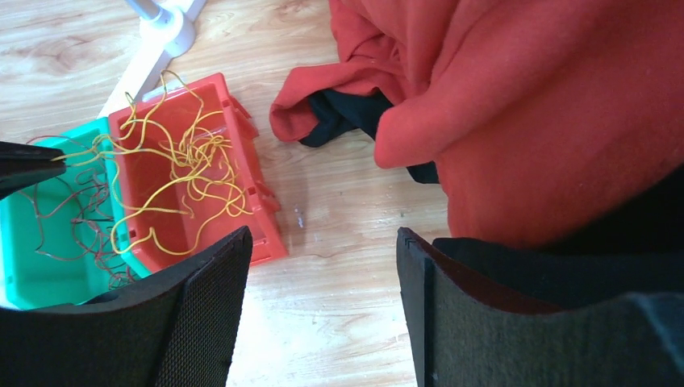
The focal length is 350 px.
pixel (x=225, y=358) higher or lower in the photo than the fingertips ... lower
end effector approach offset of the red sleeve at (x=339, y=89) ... 0.186 meters
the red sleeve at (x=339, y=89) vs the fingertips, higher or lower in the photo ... higher
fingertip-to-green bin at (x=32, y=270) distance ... 0.342 meters
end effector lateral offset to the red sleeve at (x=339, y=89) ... right 0.006 meters
